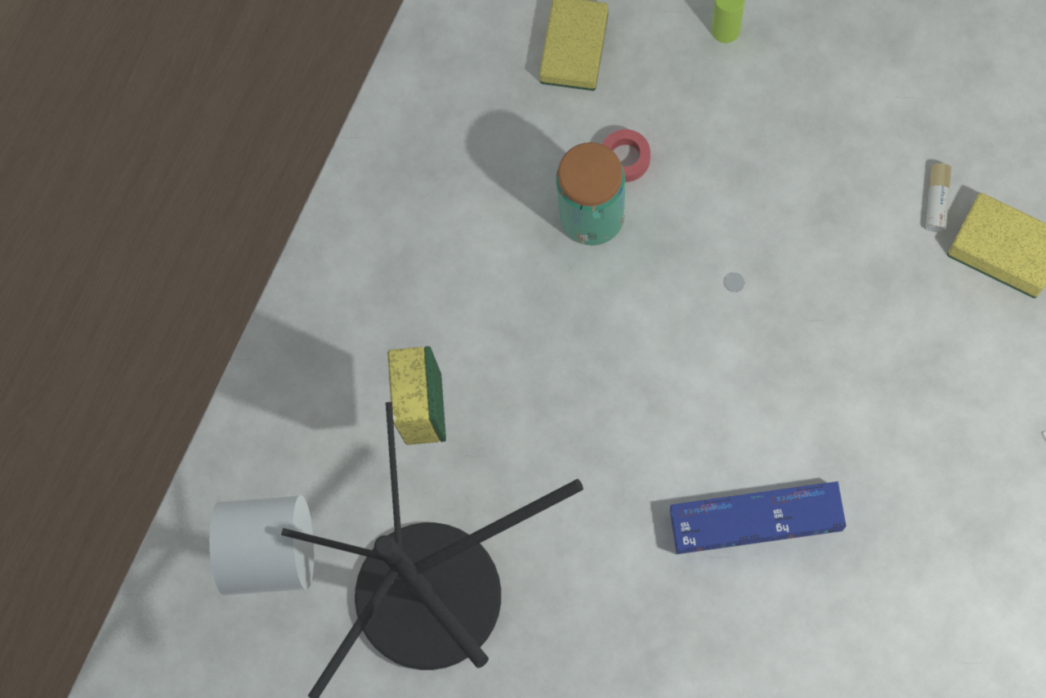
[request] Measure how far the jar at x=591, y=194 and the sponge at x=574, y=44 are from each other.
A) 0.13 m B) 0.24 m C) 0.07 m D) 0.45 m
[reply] B
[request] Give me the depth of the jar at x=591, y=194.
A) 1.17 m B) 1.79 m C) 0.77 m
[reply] B
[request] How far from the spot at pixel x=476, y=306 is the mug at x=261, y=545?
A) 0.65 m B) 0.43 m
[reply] B
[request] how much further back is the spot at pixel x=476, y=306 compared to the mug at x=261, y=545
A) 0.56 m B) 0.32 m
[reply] B
